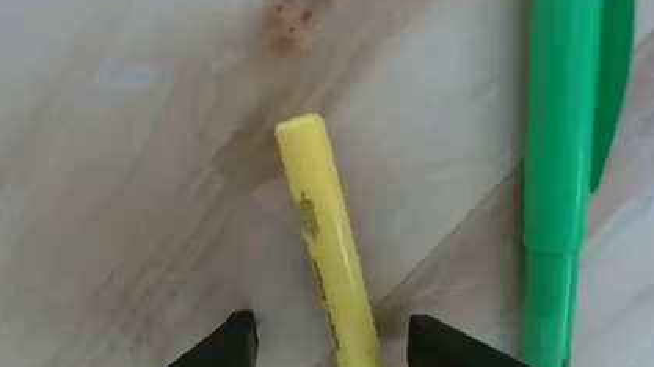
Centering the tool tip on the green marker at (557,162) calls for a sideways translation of 4 centimeters to the right.
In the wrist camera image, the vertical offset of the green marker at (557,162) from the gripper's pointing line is 4 centimeters up.
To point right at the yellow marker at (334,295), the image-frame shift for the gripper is up.
